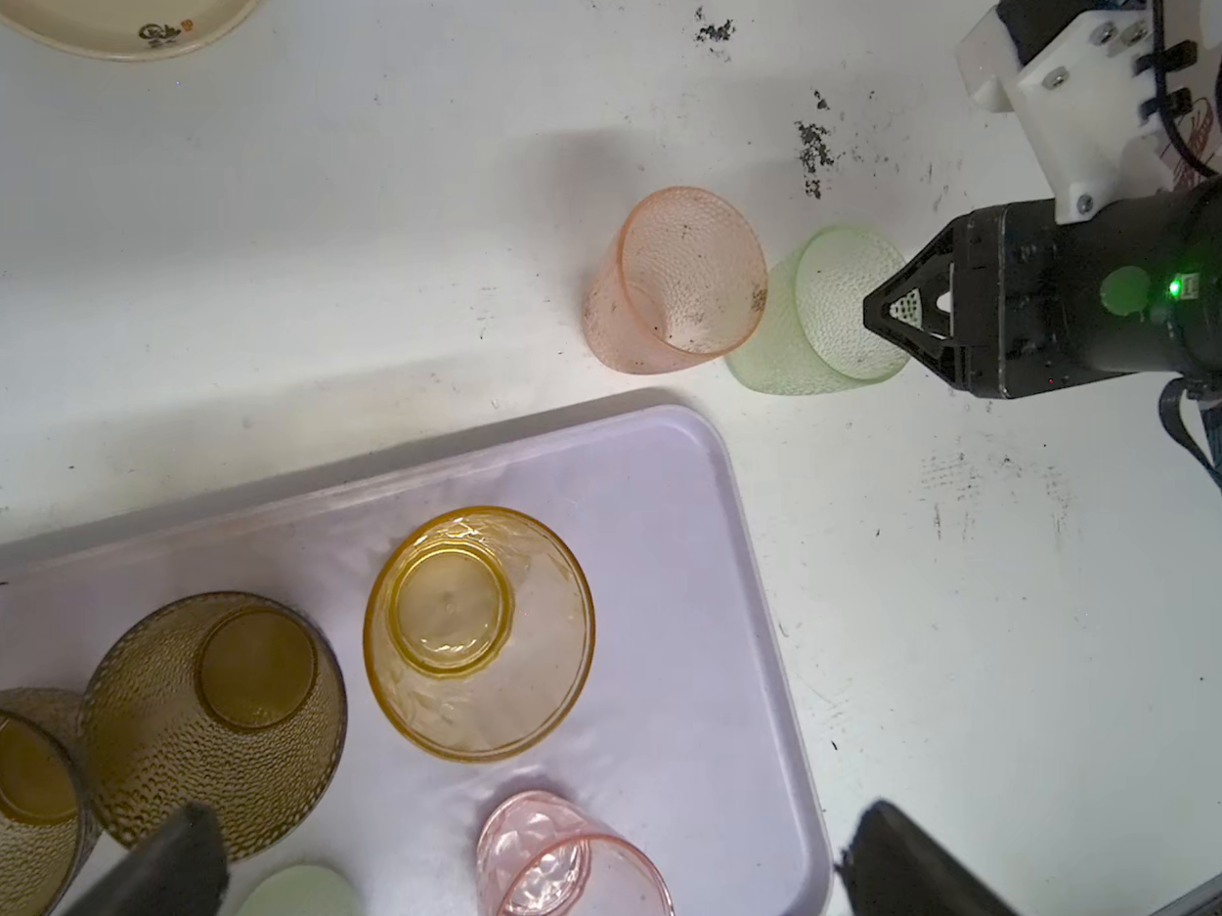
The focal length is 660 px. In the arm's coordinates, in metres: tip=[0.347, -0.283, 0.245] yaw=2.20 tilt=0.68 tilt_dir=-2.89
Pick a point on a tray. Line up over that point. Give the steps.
Tray: at (676, 748)
Going straight down, the gripper lands at: (394, 650)
Gap right in the image ~ 0.147 m
Gap up in the image ~ -0.051 m
Image right, in the arm's axes = (cos(yaw), sin(yaw)) = (cos(2.20), sin(2.20)) = (-0.589, 0.808)
Image up, in the arm's axes = (-sin(yaw), cos(yaw)) = (-0.808, -0.589)
Move = gap right * image right + gap up * image up = 0.147 * (-0.589, 0.808) + (-0.051) * (-0.808, -0.589) = (-0.045, 0.149) m
New position = tip + move = (0.347, -0.283) + (-0.045, 0.149) = (0.302, -0.134) m
Length of the move = sqrt((-0.045)**2 + 0.149**2) = 0.156 m
Lined up already (within 0.02 m)? 0.156 >= 0.02, so no
